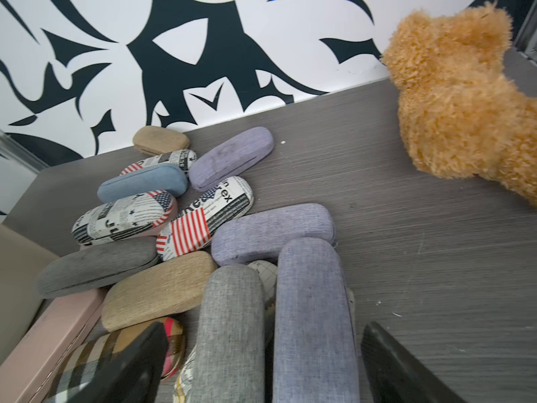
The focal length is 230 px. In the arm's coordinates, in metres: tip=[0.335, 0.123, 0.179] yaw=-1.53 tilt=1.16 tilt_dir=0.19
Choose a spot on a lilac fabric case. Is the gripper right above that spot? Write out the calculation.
Lilac fabric case: pixel (313, 314)
Where the gripper would land: (310, 360)
Offset right in the picture ≈ 0.005 m
Offset up in the picture ≈ 0.029 m
Picture right, in the arm's axes = (cos(yaw), sin(yaw)) = (cos(-1.53), sin(-1.53)) = (0.041, -0.999)
Picture up, in the arm's axes = (-sin(yaw), cos(yaw)) = (0.999, 0.041)
Move = offset right × picture right + offset up × picture up = 0.005 × (0.041, -0.999) + 0.029 × (0.999, 0.041) = (0.029, -0.004) m
Goal = tip + move = (0.335, 0.123) + (0.029, -0.004) = (0.364, 0.119) m
Distance to move = √(0.029² + (-0.004)²) = 0.029 m
Lined up (within 0.02 m)? 0.029 ≥ 0.02, so no
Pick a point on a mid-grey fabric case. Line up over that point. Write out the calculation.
Mid-grey fabric case: pixel (231, 331)
Where the gripper would land: (310, 360)
Offset right in the picture ≈ -0.064 m
Offset up in the picture ≈ 0.020 m
Picture right, in the arm's axes = (cos(yaw), sin(yaw)) = (cos(-1.53), sin(-1.53)) = (0.041, -0.999)
Picture up, in the arm's axes = (-sin(yaw), cos(yaw)) = (0.999, 0.041)
Move = offset right × picture right + offset up × picture up = -0.064 × (0.041, -0.999) + 0.020 × (0.999, 0.041) = (0.017, 0.065) m
Goal = tip + move = (0.335, 0.123) + (0.017, 0.065) = (0.352, 0.188) m
Distance to move = √(0.017² + 0.065²) = 0.067 m
Lined up to begin with (within 0.02 m)? 0.067 ≥ 0.02, so no
